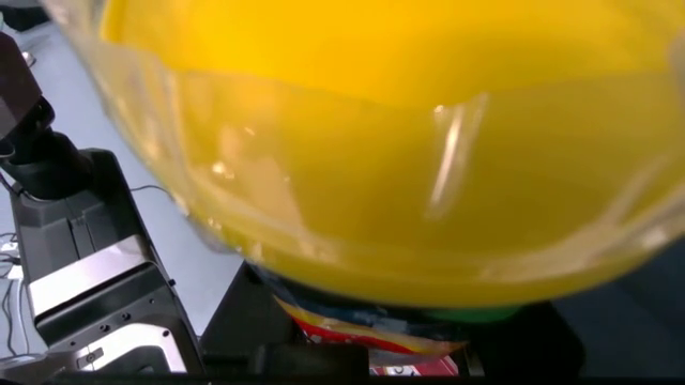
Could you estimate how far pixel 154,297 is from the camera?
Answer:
approximately 45.5 centimeters
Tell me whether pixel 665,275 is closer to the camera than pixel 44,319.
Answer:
yes
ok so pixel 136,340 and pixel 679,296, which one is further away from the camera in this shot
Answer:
pixel 136,340
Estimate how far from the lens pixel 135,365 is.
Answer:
approximately 40.0 centimeters
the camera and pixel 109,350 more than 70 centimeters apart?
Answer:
no
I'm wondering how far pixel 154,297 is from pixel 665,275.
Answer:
approximately 52.8 centimeters
